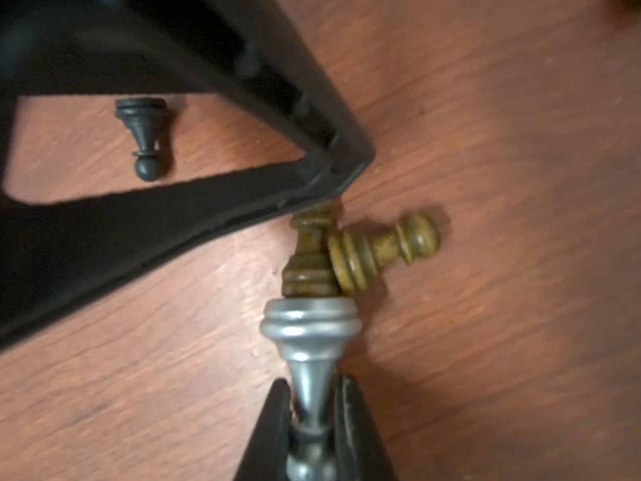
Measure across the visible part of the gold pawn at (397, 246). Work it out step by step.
True span ≈ 2.8 cm
Opposite edges: (333, 267), (438, 233)
Span in the image = sqrt((438 - 333)^2 + (267 - 233)^2) = 110 px
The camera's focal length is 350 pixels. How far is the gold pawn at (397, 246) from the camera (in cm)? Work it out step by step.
Depth = focal length * true span / span in the image = 350 * 2.8 / 110 = 8.9 cm
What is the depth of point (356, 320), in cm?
8.6
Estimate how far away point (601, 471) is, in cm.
8.3
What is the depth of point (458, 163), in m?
0.092
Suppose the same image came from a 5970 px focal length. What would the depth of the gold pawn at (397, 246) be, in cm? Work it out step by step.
Depth = focal length * true span / span in the image = 5970 * 2.8 / 110 = 152.0 cm
